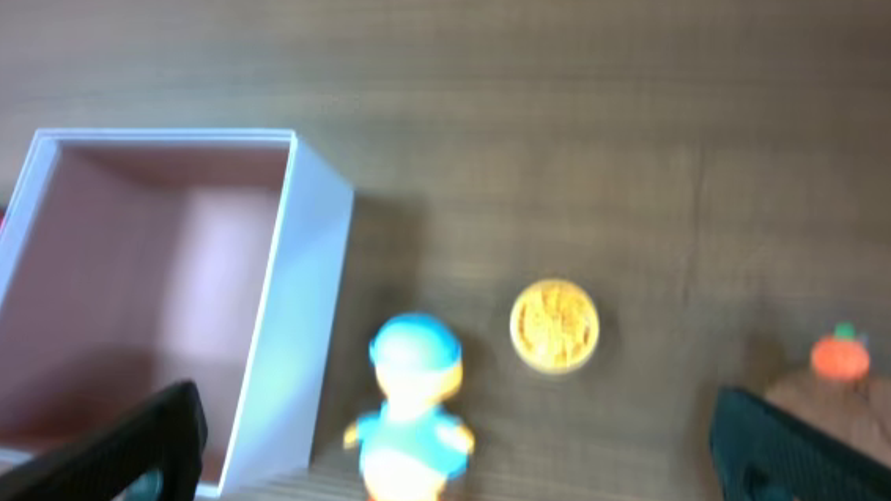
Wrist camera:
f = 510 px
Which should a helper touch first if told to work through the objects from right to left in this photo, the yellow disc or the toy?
the yellow disc
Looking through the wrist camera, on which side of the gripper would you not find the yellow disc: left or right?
left
